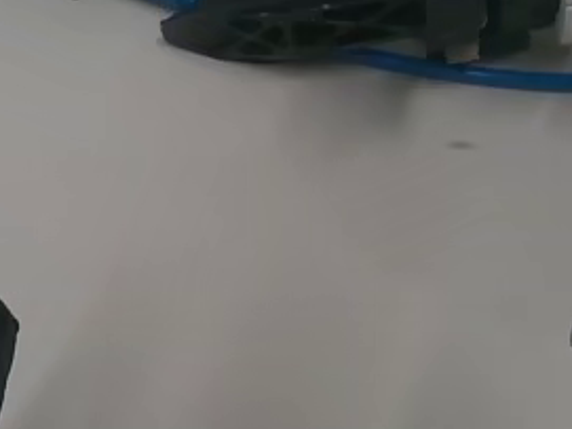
What's the camera's distance to the spot at (x=159, y=244)? Measure in inches. No need to be exact. 8 inches
Need to know the nearer one: the spot at (x=100, y=87) or the spot at (x=342, y=248). the spot at (x=342, y=248)
I want to know how far the spot at (x=389, y=68) is from the camera. Measure in inches. No need to be exact. 10 inches
How far off is the spot at (x=205, y=110) from whoever took this picture? Measure in inches. No need to be exact. 9 inches
Given 4 inches, is the spot at (x=404, y=288) nearer the camera than that? Answer yes or no. no
Range to the spot at (x=146, y=138)? Measure in inches. No need to be exact. 9 inches
